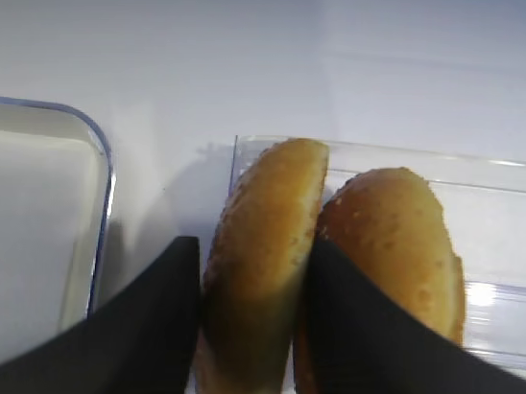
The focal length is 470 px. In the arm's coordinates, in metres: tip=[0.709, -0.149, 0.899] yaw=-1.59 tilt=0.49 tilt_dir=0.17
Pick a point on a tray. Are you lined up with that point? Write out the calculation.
Tray: pixel (32, 173)
Going straight down, the gripper lands at: (258, 262)
Error right in the image ≈ -0.113 m
Error up in the image ≈ 0.030 m
Image right, in the arm's axes = (cos(yaw), sin(yaw)) = (cos(-1.59), sin(-1.59)) = (-0.019, -1.000)
Image up, in the arm's axes = (-sin(yaw), cos(yaw)) = (1.000, -0.019)
Move = error right · image right + error up · image up = -0.113 · (-0.019, -1.000) + 0.030 · (1.000, -0.019) = (0.032, 0.112) m
Goal = tip + move = (0.709, -0.149) + (0.032, 0.112) = (0.741, -0.037) m
Length of the move = √(0.032² + 0.112²) = 0.116 m
Lined up (within 0.02 m)? 0.116 ≥ 0.02, so no
